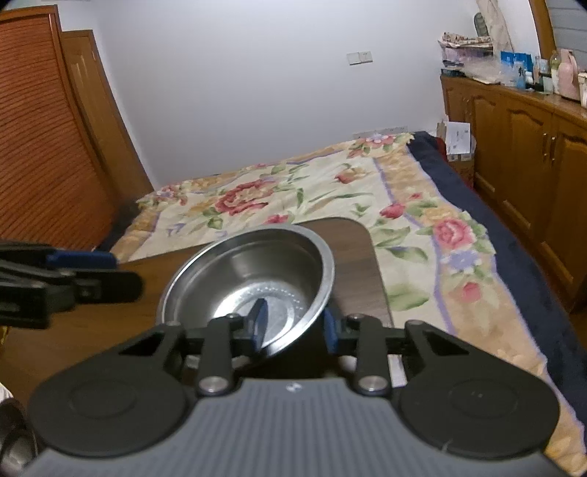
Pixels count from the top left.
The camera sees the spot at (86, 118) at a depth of 918 mm.
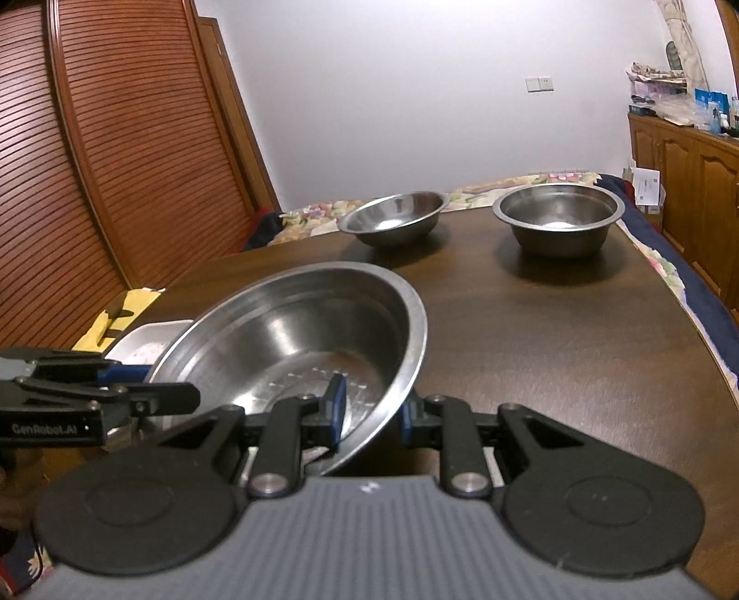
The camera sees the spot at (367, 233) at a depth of 344 mm.
